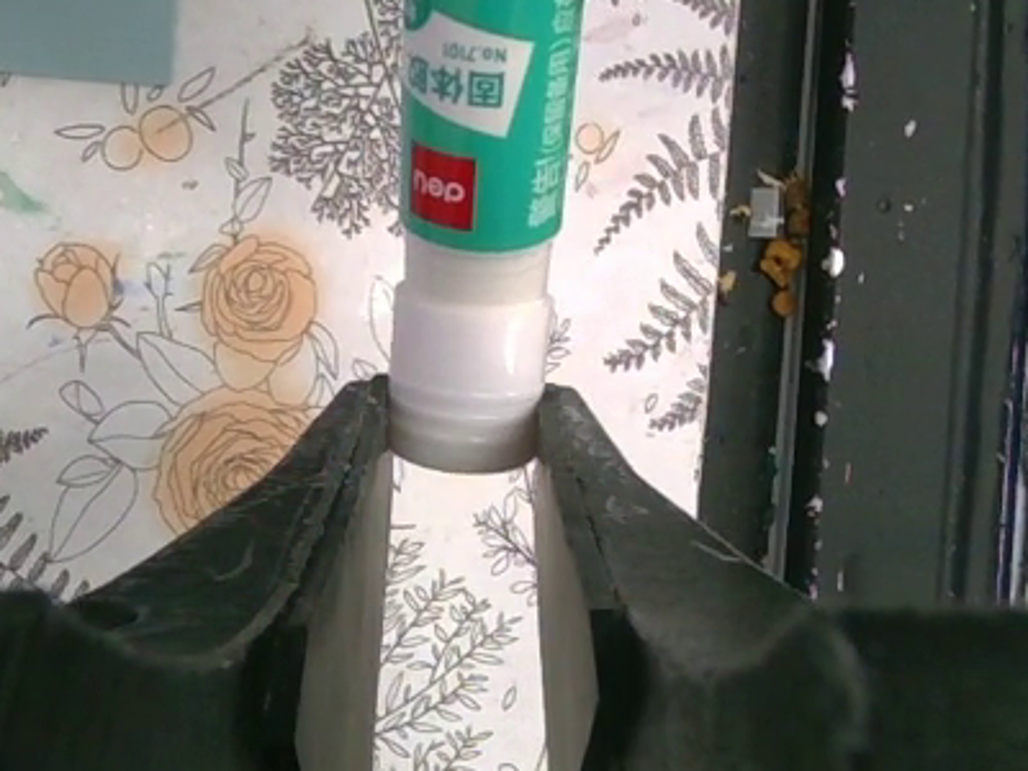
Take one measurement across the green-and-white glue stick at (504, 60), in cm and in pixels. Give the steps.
Actual span ≈ 1.8 cm
Edges: (408, 58), (577, 63)
Span in the image = √((577 − 408)² + (63 − 58)²) = 169 px
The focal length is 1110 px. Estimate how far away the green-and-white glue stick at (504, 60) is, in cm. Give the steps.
Depth = focal length × actual span ÷ span in the image = 1110 × 1.8 ÷ 169 = 11.8 cm
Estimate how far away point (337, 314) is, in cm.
25.8
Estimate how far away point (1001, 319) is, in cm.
30.4
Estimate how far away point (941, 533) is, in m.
0.298
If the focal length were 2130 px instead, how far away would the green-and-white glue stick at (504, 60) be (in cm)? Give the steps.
Depth = focal length × actual span ÷ span in the image = 2130 × 1.8 ÷ 169 = 22.7 cm
